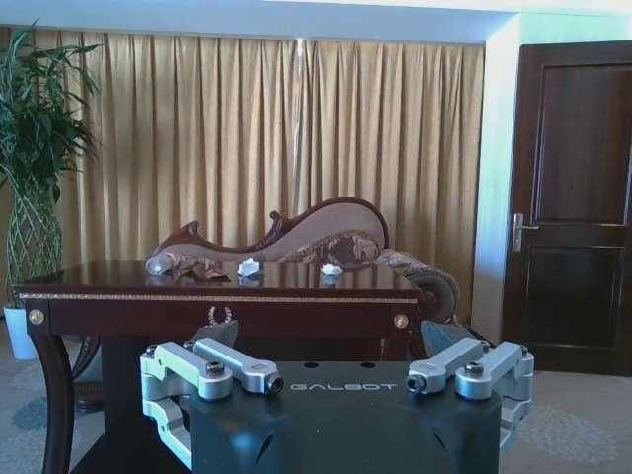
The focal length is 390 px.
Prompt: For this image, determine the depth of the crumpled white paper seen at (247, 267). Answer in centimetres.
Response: 129.6 cm

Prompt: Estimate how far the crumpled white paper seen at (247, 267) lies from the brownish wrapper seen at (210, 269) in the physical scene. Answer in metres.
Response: 0.121 m

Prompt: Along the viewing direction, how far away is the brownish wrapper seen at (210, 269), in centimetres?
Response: 128.7 cm

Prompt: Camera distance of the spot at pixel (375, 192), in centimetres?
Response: 334.1 cm

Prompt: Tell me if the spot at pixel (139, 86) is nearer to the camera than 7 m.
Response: yes

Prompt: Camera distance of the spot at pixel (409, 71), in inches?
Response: 128.1 in

